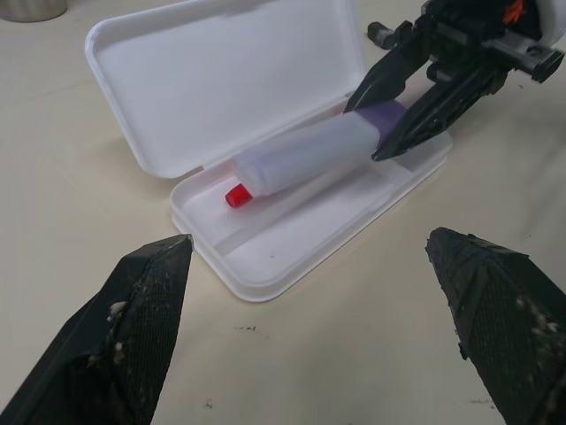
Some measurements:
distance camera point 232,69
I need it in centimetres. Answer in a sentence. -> Point 232,69 sits 22.4 cm from the camera.
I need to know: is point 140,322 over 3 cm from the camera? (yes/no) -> Yes
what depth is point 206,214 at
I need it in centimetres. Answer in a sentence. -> In this image, the depth of point 206,214 is roughly 21.2 cm.
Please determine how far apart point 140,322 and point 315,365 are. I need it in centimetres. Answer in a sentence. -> The estimated distance from point 315,365 to point 140,322 is 11.7 cm.
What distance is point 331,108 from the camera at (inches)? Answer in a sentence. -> From where the picture was taken, point 331,108 is about 11.0 in away.
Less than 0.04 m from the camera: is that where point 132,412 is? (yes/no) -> No
